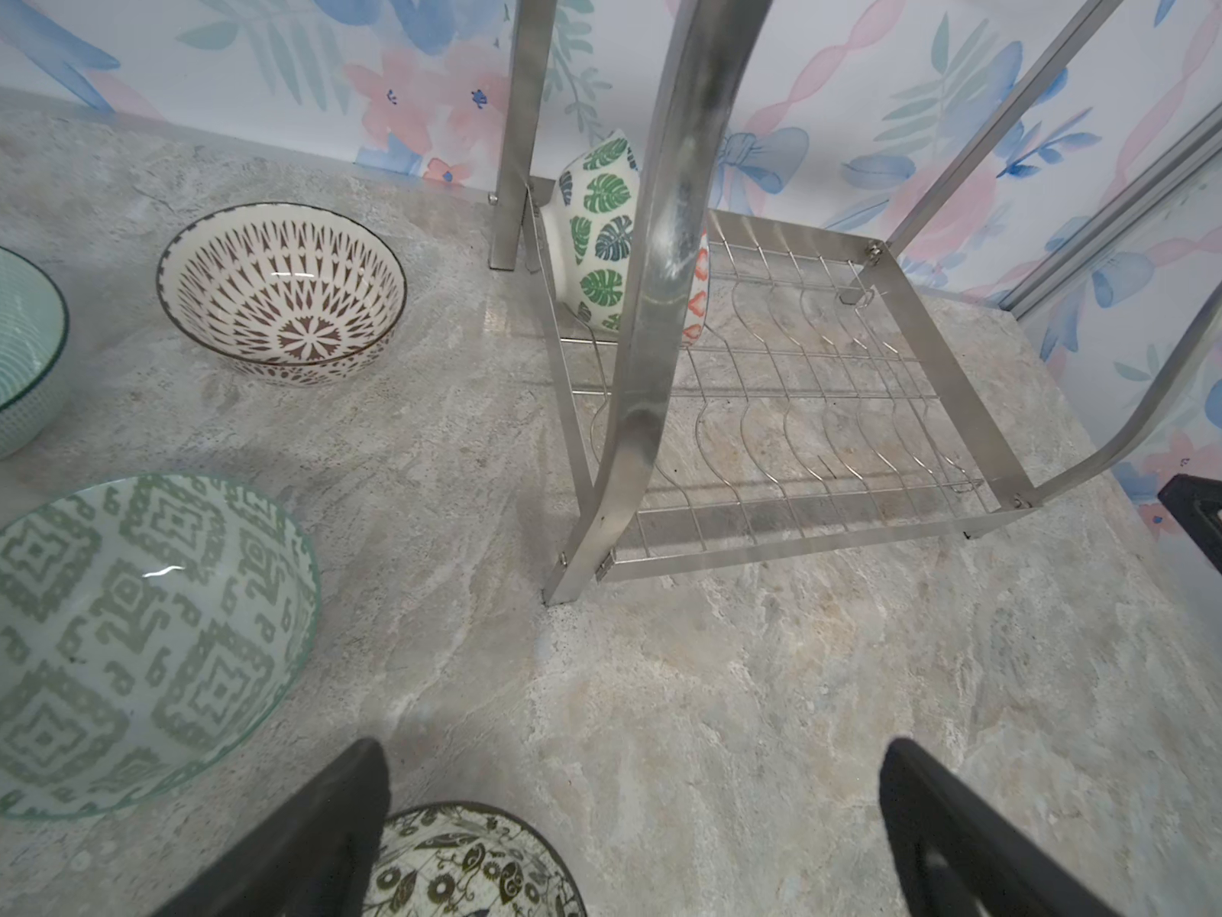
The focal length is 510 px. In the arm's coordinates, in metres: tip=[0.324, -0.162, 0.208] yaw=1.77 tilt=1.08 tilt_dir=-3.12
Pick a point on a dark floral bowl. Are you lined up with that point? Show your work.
Dark floral bowl: pixel (465, 866)
Where the gripper would land, going straight down: (503, 809)
Error right in the image ≈ -0.016 m
Error up in the image ≈ -0.020 m
Image right, in the arm's axes = (cos(yaw), sin(yaw)) = (cos(1.77), sin(1.77)) = (-0.198, 0.980)
Image up, in the arm's axes = (-sin(yaw), cos(yaw)) = (-0.980, -0.198)
Move = error right × image right + error up × image up = -0.016 × (-0.198, 0.980) + (-0.020) × (-0.980, -0.198) = (0.023, -0.012) m
Goal = tip + move = (0.324, -0.162) + (0.023, -0.012) = (0.347, -0.174) m
Distance to move = √(0.023² + (-0.012)²) = 0.026 m
Lined up (within 0.02 m)? 0.026 ≥ 0.02, so no
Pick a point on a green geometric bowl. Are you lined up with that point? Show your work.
Green geometric bowl: pixel (100, 643)
Where the gripper would land, going straight down: (503, 809)
Error right in the image ≈ -0.179 m
Error up in the image ≈ 0.054 m
Image right, in the arm's axes = (cos(yaw), sin(yaw)) = (cos(1.77), sin(1.77)) = (-0.198, 0.980)
Image up, in the arm's axes = (-sin(yaw), cos(yaw)) = (-0.980, -0.198)
Move = error right × image right + error up × image up = -0.179 × (-0.198, 0.980) + 0.054 × (-0.980, -0.198) = (-0.017, -0.186) m
Goal = tip + move = (0.324, -0.162) + (-0.017, -0.186) = (0.307, -0.348) m
Distance to move = √((-0.017)² + (-0.186)²) = 0.187 m
Lined up (within 0.02 m)? 0.187 ≥ 0.02, so no
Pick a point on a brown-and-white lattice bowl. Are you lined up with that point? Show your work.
Brown-and-white lattice bowl: pixel (283, 293)
Where the gripper would land, going straight down: (503, 809)
Error right in the image ≈ -0.173 m
Error up in the image ≈ 0.253 m
Image right, in the arm's axes = (cos(yaw), sin(yaw)) = (cos(1.77), sin(1.77)) = (-0.198, 0.980)
Image up, in the arm's axes = (-sin(yaw), cos(yaw)) = (-0.980, -0.198)
Move = error right × image right + error up × image up = -0.173 × (-0.198, 0.980) + 0.253 × (-0.980, -0.198) = (-0.214, -0.220) m
Goal = tip + move = (0.324, -0.162) + (-0.214, -0.220) = (0.110, -0.382) m
Distance to move = √((-0.214)² + (-0.220)²) = 0.307 m
Lined up (within 0.02 m)? 0.307 ≥ 0.02, so no
